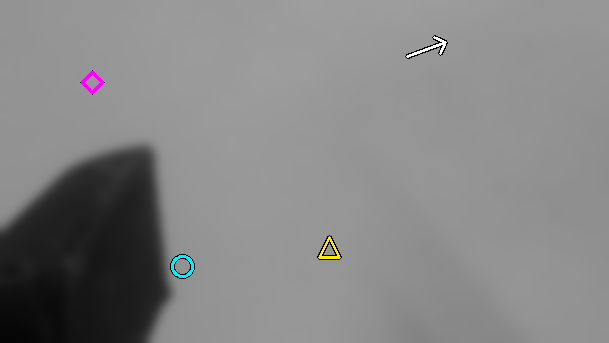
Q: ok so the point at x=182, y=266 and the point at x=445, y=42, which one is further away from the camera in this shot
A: the point at x=445, y=42
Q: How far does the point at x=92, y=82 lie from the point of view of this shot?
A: 26.0 centimetres
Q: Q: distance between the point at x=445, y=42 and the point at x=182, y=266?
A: 11.7 centimetres
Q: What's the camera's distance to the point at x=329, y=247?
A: 19.2 centimetres
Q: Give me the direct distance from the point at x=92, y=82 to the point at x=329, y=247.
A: 12.2 centimetres
